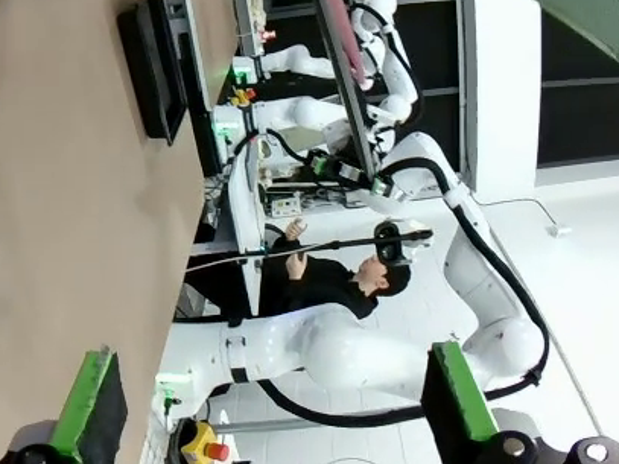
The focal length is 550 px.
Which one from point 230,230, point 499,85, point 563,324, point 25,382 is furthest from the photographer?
point 499,85

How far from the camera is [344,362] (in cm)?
89.5

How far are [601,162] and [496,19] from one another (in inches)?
78.47

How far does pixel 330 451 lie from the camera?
2.984 metres

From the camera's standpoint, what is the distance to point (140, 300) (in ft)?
1.896

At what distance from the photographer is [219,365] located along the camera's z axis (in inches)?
36.34

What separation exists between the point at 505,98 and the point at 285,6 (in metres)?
2.104

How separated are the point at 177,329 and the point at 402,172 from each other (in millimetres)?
491

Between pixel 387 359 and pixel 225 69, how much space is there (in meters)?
1.627

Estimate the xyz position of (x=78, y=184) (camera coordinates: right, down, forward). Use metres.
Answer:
(-0.201, -0.040, 0.450)

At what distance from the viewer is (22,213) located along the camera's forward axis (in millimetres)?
348

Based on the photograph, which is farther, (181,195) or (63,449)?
(181,195)

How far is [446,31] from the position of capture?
453.5 centimetres

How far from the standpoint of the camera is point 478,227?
100.8cm

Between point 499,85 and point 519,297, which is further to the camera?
point 499,85

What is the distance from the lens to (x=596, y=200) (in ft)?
15.837

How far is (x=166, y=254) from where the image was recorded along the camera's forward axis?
2.283ft

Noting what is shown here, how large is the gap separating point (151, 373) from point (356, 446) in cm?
267.2

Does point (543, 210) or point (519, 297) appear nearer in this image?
point (519, 297)

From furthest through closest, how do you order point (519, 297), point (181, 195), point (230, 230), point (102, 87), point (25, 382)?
point (230, 230)
point (519, 297)
point (181, 195)
point (102, 87)
point (25, 382)

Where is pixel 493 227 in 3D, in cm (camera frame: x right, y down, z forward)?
(163.6, -3.0, 471.4)

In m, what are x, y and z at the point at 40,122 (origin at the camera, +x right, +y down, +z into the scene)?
(-0.208, -0.084, 0.385)

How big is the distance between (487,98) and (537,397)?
2664mm
